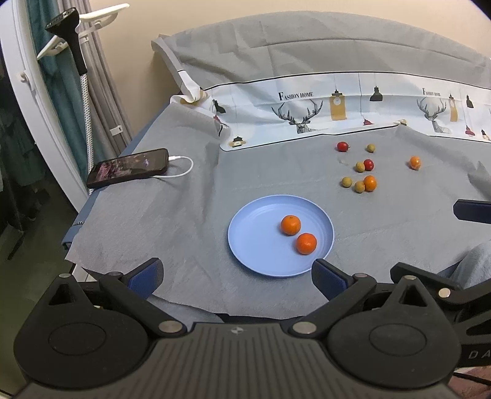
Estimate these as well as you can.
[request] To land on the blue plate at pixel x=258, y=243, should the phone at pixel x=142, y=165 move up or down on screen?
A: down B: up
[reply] A
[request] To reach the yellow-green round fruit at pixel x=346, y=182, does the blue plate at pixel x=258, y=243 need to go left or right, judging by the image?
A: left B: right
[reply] B
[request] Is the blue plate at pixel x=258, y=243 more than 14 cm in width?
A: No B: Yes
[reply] B
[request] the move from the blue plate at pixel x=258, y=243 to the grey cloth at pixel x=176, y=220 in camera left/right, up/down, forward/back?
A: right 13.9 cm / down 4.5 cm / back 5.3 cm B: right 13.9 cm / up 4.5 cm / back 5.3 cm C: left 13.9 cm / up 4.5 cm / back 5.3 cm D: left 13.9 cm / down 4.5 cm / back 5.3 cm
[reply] C
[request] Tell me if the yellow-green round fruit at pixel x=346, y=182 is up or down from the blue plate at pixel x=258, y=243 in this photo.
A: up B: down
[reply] A
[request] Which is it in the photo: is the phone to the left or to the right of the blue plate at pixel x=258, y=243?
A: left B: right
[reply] A
